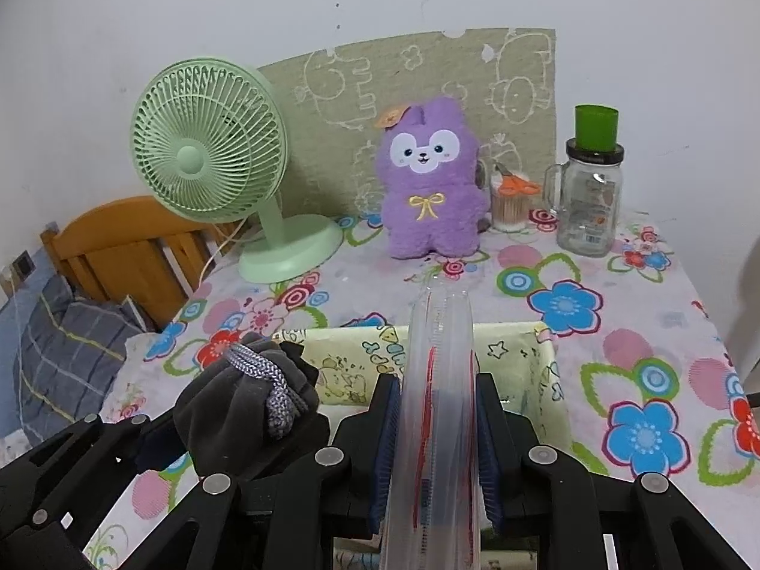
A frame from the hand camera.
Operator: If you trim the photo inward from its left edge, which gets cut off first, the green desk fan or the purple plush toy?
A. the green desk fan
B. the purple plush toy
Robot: A
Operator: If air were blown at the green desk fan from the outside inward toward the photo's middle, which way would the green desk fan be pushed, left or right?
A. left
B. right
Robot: B
